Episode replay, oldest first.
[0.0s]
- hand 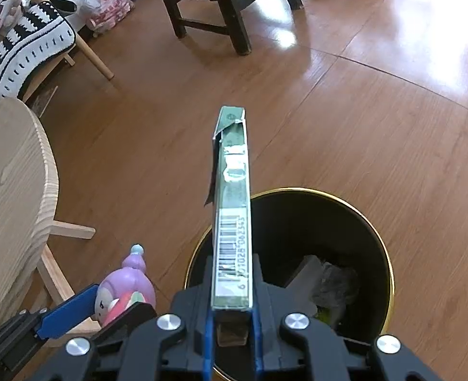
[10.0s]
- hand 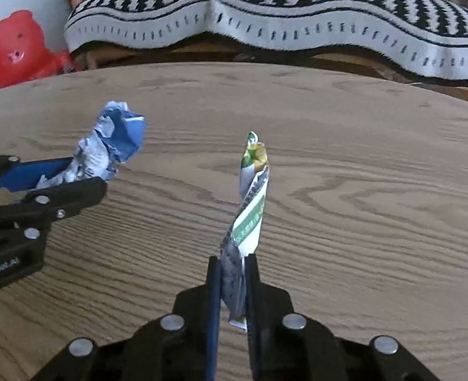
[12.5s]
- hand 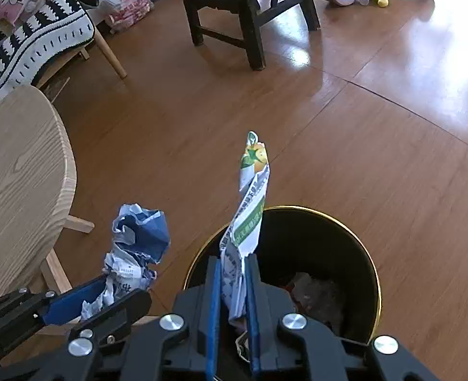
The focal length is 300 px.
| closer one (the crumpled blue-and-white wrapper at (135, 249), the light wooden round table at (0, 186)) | The crumpled blue-and-white wrapper. |
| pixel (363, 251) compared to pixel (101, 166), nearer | Pixel (363, 251). |
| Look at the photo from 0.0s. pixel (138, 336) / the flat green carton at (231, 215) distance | 0.053 metres. |
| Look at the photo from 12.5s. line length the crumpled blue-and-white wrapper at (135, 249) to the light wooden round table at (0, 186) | 0.275 metres. |
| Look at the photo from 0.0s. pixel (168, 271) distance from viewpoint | 0.653 metres. |
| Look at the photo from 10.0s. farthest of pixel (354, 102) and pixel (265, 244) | Pixel (354, 102). |
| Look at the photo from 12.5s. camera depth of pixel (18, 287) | 0.215 metres. |
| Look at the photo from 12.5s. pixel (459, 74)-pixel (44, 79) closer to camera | Pixel (459, 74). |
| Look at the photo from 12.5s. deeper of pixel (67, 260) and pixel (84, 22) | Pixel (84, 22). |
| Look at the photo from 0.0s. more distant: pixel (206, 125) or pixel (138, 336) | Pixel (206, 125). |
